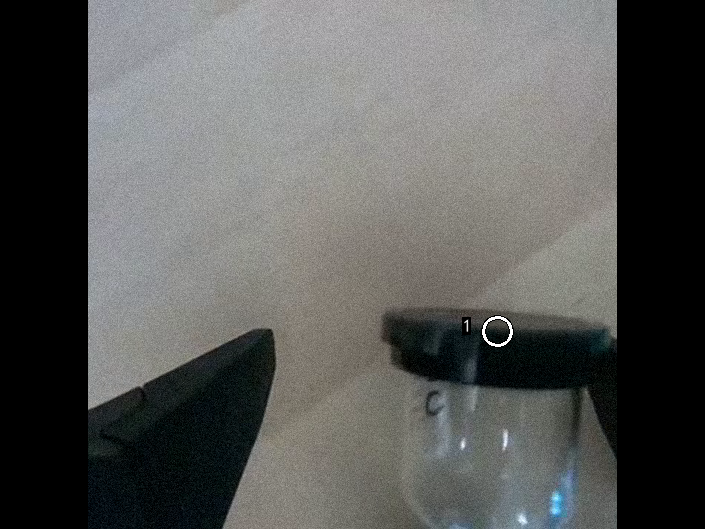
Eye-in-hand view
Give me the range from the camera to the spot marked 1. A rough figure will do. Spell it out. Eight centimetres
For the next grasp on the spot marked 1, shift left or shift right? Right
